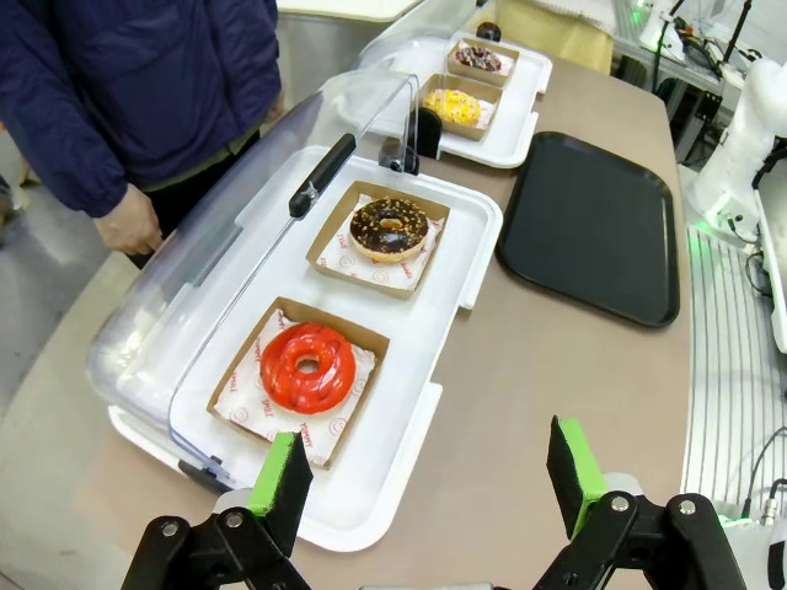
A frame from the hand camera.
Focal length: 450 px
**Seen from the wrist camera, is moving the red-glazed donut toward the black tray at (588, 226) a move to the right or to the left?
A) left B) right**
B

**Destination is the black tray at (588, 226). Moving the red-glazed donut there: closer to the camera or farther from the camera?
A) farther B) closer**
A

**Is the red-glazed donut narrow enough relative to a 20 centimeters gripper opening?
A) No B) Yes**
B

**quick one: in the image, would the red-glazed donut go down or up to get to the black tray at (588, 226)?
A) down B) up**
B

